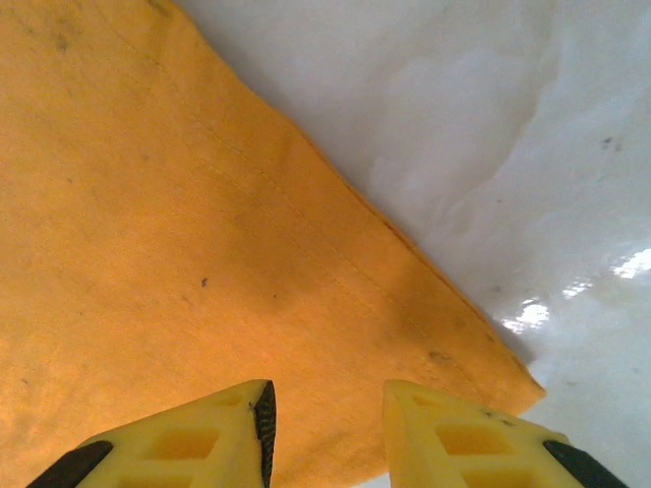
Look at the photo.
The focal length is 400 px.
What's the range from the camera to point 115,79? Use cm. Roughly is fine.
10 centimeters
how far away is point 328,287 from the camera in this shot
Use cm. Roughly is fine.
11 centimeters
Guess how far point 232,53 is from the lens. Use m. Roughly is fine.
0.09 meters
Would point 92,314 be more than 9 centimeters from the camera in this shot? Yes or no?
yes
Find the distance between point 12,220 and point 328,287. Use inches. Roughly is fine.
4 inches
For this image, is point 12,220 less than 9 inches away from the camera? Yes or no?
yes
